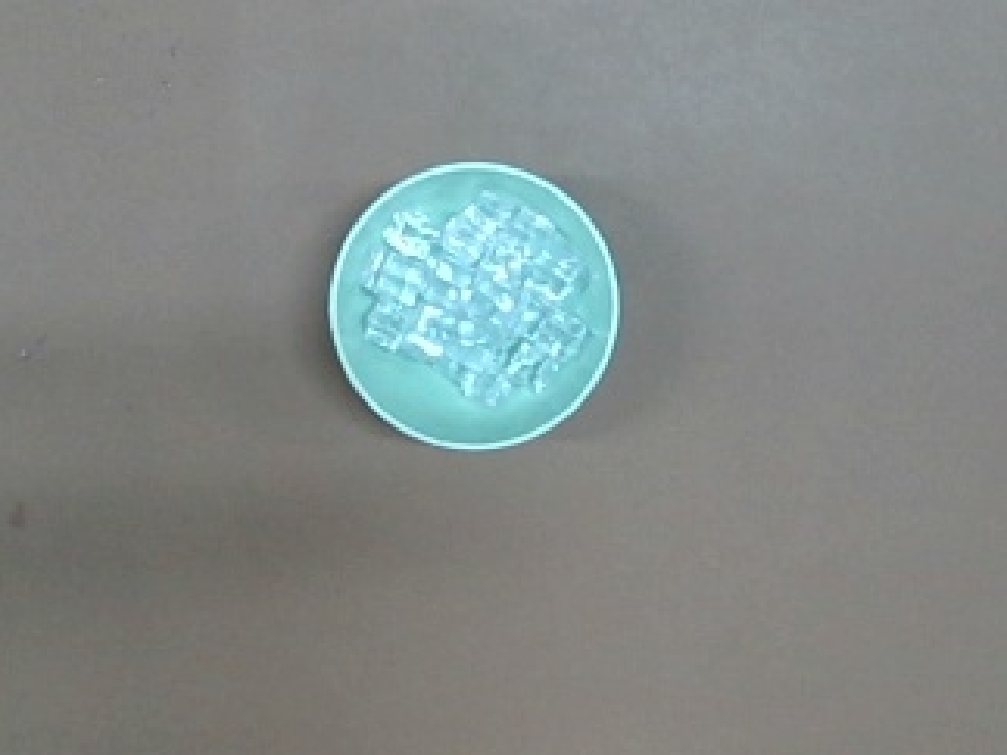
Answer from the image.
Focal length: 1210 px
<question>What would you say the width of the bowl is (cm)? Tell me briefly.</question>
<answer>Around 13.7 centimeters, I'd say.</answer>
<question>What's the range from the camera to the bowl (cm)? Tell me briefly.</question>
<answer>Depth: 57.7 centimeters.</answer>
